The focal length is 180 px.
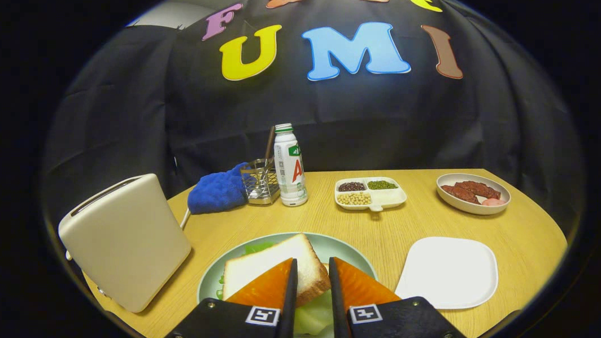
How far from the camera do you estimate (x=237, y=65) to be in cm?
64.5

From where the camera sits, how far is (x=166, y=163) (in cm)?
90.6

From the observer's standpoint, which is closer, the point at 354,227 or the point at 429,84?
the point at 354,227

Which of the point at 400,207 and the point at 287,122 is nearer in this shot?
the point at 400,207

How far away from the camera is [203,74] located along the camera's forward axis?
2.312 ft

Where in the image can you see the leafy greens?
(312,316)

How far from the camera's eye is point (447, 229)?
224 millimetres

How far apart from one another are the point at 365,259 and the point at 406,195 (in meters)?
0.274

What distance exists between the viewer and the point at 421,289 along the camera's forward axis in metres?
0.128

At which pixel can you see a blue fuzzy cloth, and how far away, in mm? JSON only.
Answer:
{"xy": [217, 190], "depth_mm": 429}

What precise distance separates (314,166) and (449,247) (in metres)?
0.532

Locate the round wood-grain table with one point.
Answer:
(512, 230)

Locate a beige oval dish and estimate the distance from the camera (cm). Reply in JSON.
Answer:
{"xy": [473, 193], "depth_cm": 27.6}

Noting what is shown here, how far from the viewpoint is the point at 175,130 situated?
865mm

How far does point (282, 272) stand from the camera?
0.370 ft

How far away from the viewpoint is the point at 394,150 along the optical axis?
0.558 metres

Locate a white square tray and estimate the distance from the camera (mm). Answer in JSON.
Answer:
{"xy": [447, 273], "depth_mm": 132}

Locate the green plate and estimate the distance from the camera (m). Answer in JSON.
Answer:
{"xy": [342, 249], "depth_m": 0.208}

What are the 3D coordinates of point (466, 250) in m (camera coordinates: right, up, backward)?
(0.233, -0.124, -0.154)

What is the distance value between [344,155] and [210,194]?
440 mm

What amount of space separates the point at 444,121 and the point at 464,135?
10.8 centimetres

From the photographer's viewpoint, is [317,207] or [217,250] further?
[317,207]

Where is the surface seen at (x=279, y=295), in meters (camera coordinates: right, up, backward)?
(-0.014, -0.082, -0.081)
